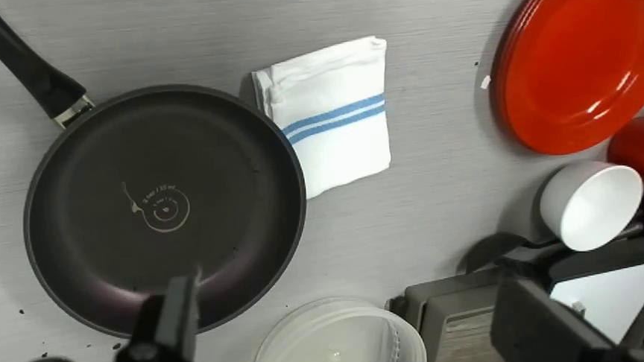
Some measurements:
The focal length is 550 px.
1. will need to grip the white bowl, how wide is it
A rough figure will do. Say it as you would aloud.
twelve centimetres
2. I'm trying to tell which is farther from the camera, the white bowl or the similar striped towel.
the white bowl
